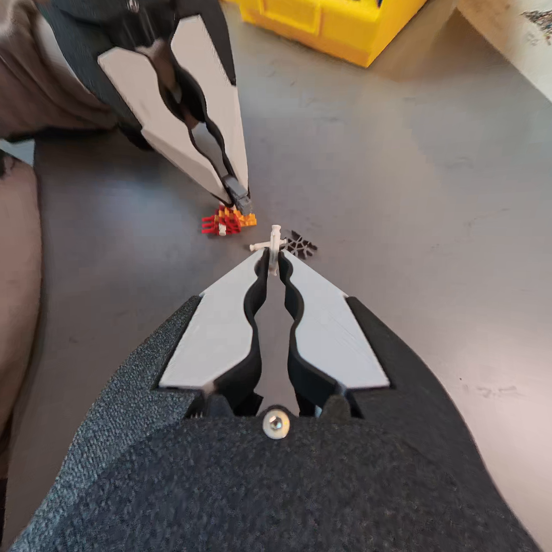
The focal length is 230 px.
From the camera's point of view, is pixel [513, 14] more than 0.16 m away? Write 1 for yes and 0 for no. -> 1
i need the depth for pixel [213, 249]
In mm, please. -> 215 mm
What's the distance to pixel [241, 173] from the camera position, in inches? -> 6.0 in
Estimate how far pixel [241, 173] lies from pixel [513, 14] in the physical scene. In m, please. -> 0.321 m
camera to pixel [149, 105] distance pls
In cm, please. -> 13.5 cm
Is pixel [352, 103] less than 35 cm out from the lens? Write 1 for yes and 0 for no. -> 1
